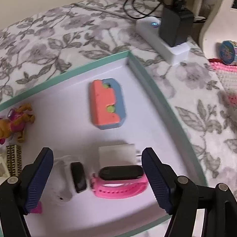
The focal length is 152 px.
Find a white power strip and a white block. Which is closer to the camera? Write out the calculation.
White power strip: pixel (161, 41), depth ~ 22.6 cm
White block: pixel (117, 153), depth ~ 16.1 cm
Compare the depths: 16.1 < 22.6
Answer: white block
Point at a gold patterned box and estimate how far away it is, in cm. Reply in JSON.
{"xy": [14, 159], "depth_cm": 18.7}
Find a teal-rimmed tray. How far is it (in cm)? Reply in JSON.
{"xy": [58, 80], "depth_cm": 22.4}
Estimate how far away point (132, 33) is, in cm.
27.8
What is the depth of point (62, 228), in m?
0.15
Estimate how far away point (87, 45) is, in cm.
27.9
